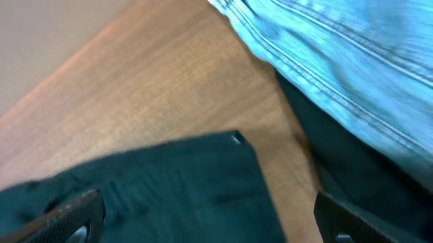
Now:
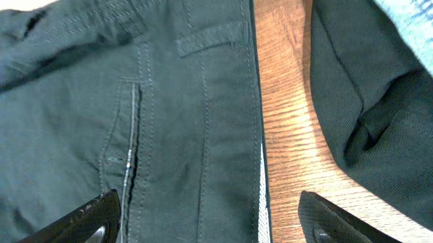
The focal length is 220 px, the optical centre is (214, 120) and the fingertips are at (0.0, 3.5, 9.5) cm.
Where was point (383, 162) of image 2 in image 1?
out of view
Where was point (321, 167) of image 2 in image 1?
out of view
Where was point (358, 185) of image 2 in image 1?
out of view
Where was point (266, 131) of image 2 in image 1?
out of view
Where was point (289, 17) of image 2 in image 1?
[293, 162]
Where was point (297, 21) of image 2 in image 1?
[301, 166]
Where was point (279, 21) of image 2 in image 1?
[285, 167]
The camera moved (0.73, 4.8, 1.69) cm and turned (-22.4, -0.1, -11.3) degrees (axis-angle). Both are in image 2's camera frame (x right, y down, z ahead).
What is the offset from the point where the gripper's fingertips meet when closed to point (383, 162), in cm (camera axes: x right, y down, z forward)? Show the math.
In image 1: out of view, so can't triangulate
Estimated depth ≈ 11.2 cm
Right of the camera = (x − centre x) × depth ÷ focal length = (383 − 214) × 11.2 ÷ 220 = 8.6 cm
Down from the camera = (y − centre y) × depth ÷ focal length = (162 − 120) × 11.2 ÷ 220 = 2.1 cm
From the fingertips = (right, down, depth) − fingertips = (8.6, 2.1, 11.2) − (0.0, 3.5, 9.5) = (8.6, -1.4, 1.7) cm
Is that point where the fingertips would close? no
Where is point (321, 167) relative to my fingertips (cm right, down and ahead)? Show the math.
In image 1: out of view, so can't triangulate
Estimated depth ≈ 13.9 cm
Right of the camera = (x − centre x) × depth ÷ focal length = (321 − 214) × 13.9 ÷ 220 = 6.8 cm
Down from the camera = (y − centre y) × depth ÷ focal length = (167 − 120) × 13.9 ÷ 220 = 3.0 cm
From the fingertips = (right, down, depth) − fingertips = (6.8, 3.0, 13.9) − (0.0, 3.5, 9.5) = (6.8, -0.5, 4.4) cm
Is that point where the fingertips would close? no
